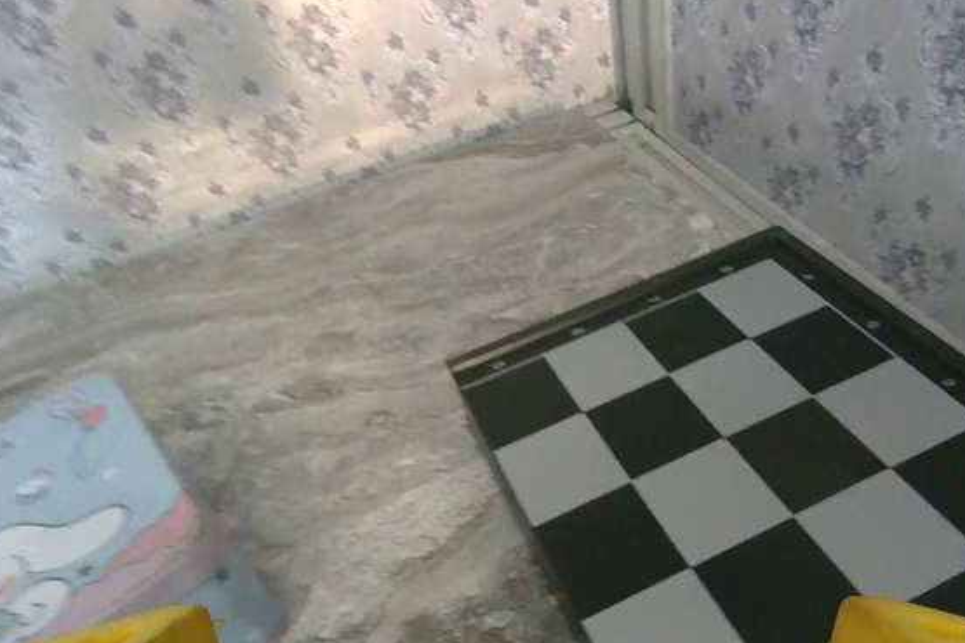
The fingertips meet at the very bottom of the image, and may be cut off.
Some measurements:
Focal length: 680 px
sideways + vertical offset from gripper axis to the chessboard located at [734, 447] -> 7.9 cm right / 5.8 cm down
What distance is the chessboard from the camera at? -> 25.1 cm
